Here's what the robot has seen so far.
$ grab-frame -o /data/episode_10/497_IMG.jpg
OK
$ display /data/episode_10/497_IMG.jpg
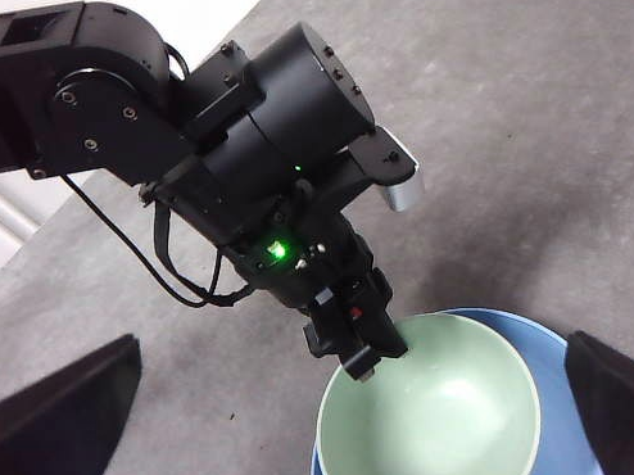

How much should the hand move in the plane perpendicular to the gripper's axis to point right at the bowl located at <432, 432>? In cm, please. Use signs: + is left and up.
-5.2, -20.0

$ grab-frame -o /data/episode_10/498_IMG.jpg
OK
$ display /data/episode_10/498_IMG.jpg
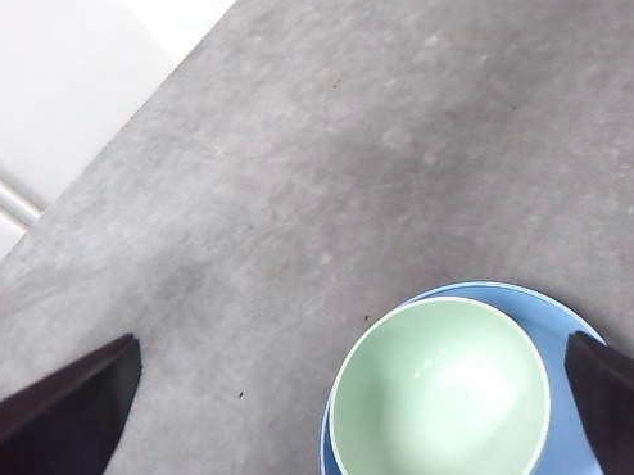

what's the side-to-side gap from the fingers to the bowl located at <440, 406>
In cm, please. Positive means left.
-5.9

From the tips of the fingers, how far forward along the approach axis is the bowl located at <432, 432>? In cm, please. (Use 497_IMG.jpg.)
19.8

